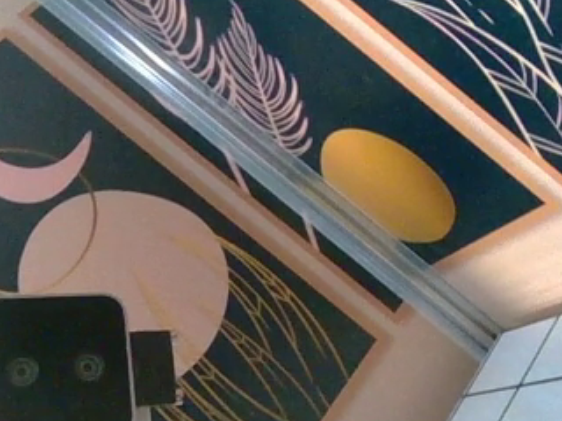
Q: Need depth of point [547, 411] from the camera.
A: 26.1 in
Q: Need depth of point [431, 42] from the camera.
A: 26.1 in
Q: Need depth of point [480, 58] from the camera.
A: 25.4 in
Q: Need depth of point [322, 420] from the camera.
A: 32.5 in
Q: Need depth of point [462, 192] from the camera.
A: 30.6 in
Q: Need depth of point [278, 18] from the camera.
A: 29.5 in
